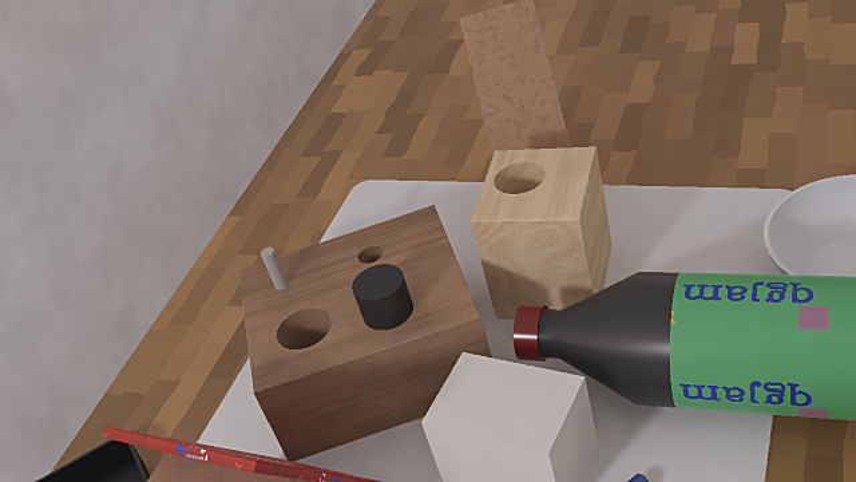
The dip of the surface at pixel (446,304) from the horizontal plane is 0 degrees.
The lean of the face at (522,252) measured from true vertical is 0 degrees.
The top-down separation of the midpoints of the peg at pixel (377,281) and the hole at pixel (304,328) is 0.048 meters.
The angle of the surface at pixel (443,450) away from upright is 0 degrees.
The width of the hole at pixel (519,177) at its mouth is 0.030 meters.
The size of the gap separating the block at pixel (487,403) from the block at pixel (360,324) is 0.013 meters.
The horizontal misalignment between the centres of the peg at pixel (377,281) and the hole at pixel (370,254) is 0.053 meters.
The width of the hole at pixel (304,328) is 0.032 meters.
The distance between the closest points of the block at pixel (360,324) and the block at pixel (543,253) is 0.013 meters.
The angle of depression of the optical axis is 38 degrees.
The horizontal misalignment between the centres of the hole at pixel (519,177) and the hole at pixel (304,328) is 0.149 meters.
